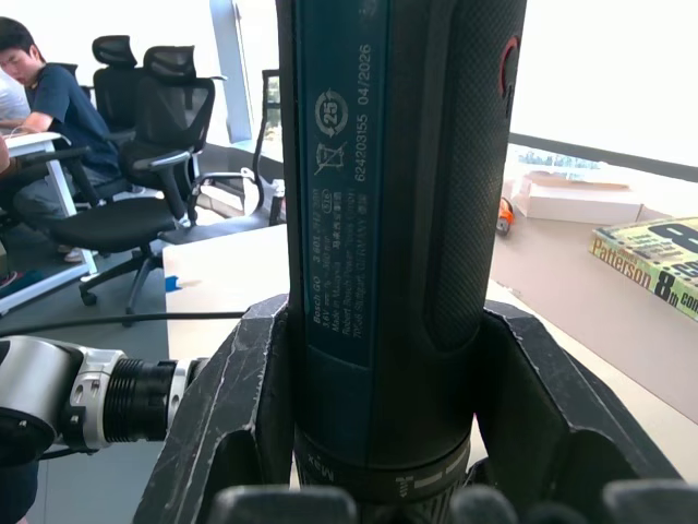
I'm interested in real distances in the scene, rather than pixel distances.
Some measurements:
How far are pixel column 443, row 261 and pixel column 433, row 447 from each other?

I get 3.5 cm.

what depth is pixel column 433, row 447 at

It's 7.5 cm away.

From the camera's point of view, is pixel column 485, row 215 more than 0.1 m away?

nope

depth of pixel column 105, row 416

Roughly 27.1 cm.

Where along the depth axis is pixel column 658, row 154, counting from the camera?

Close to 86.3 cm.

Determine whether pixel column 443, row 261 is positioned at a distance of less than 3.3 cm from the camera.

nope

